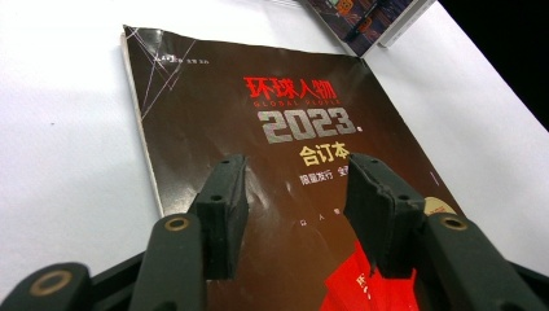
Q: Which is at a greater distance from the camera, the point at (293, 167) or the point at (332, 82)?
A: the point at (332, 82)
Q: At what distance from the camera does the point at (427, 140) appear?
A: around 259 mm
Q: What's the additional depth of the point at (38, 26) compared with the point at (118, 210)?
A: around 26 mm
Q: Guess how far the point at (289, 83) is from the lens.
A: around 203 mm
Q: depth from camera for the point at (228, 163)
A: around 94 mm
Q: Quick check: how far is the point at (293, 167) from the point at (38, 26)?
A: around 154 mm
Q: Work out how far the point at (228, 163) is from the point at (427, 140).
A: around 229 mm
